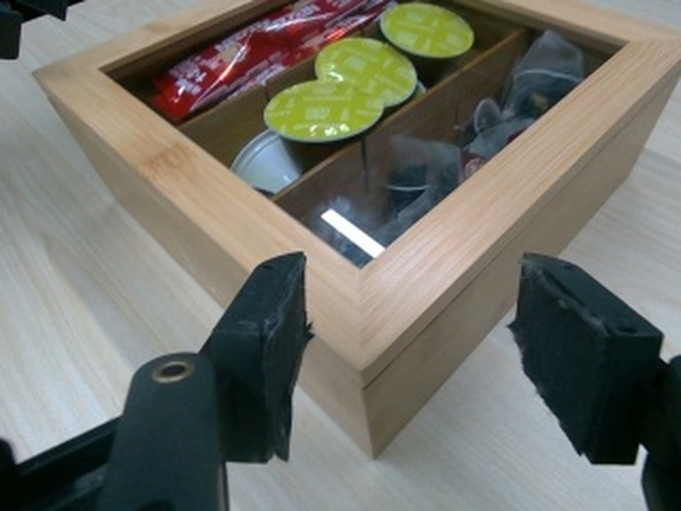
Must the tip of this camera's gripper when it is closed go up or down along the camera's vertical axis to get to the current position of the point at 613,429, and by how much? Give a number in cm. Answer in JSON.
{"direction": "down", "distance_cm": 1.8}

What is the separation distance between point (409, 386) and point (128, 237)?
198 mm

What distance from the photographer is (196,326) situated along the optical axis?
0.777ft

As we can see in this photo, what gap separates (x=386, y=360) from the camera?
0.423 feet

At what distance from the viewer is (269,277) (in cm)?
9.0

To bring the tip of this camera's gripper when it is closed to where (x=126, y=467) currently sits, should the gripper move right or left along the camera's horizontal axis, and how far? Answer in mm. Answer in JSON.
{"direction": "left", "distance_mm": 40}

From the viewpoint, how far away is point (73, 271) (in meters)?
0.267

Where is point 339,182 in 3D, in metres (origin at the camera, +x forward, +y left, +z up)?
(0.203, 0.000, 0.032)

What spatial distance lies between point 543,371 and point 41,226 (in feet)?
1.005

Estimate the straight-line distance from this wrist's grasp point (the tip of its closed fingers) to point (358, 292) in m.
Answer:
0.027

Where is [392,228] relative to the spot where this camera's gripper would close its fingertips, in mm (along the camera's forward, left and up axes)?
(96, -7, 21)

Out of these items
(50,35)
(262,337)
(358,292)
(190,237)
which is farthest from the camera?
(50,35)

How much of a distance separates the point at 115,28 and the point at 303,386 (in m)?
0.422

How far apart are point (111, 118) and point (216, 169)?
0.214 ft

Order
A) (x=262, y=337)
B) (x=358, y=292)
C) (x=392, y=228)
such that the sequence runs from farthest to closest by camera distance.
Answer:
(x=392, y=228) → (x=358, y=292) → (x=262, y=337)

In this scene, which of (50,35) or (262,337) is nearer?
(262,337)

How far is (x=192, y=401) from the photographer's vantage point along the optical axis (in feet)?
0.202

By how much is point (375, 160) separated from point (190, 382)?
0.164m

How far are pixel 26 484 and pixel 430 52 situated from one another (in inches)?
9.75

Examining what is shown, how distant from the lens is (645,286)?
0.738ft

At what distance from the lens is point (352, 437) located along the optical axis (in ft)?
0.625

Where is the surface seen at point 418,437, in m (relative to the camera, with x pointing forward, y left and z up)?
(0.192, -0.033, -0.077)

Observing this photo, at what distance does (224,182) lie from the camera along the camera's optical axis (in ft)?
0.563

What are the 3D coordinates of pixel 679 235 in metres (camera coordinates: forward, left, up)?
(0.243, -0.188, 0.011)

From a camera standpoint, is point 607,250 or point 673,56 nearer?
point 673,56

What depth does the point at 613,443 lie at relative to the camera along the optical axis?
6.7 centimetres

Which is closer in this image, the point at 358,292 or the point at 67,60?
the point at 358,292
